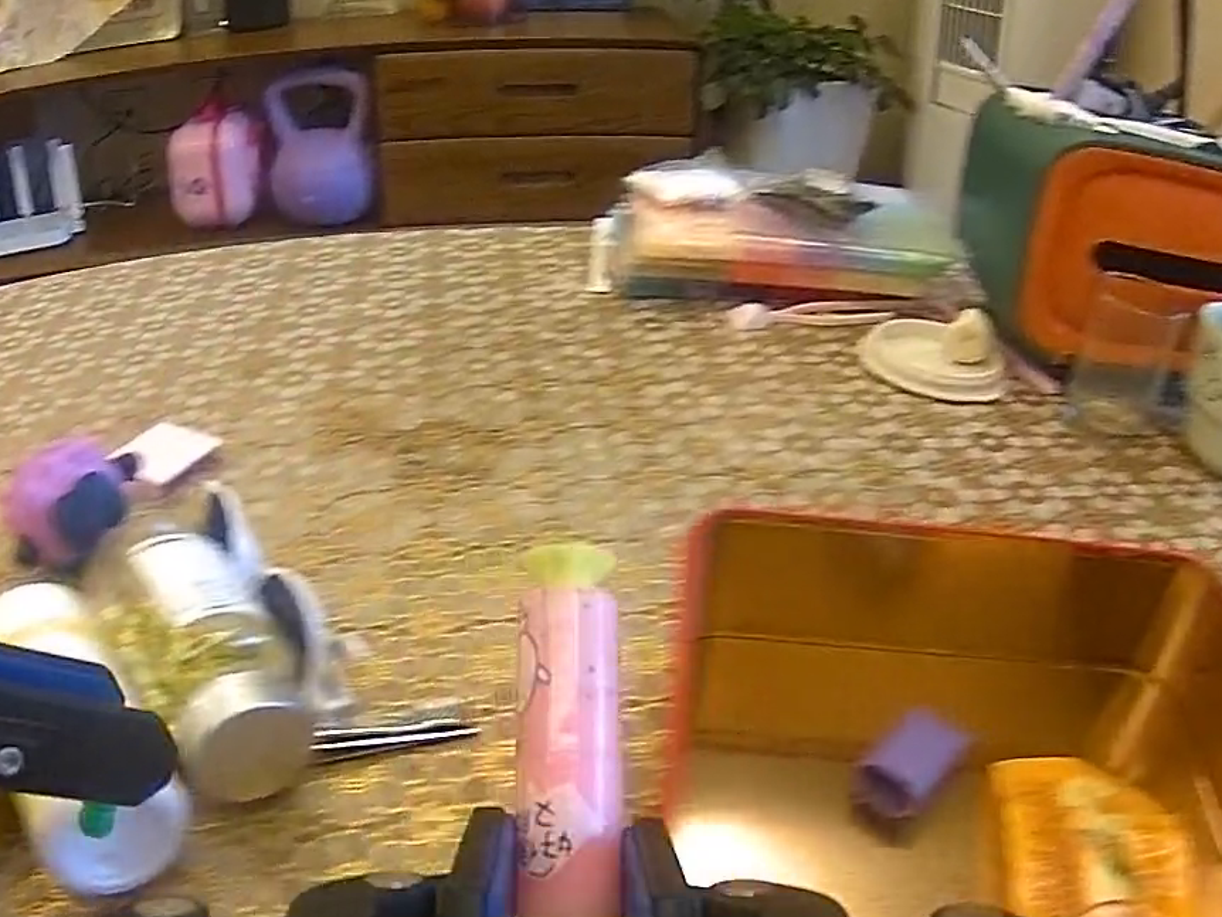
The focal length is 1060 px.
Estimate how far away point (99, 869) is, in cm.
26.2
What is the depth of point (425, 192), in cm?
159.6
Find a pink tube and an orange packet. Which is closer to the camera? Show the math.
Pink tube: pixel (569, 744), depth ≈ 14.3 cm
Orange packet: pixel (1093, 844), depth ≈ 26.0 cm
Compare the depths: 14.3 < 26.0
Closer: pink tube
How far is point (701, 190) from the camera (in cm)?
62.1
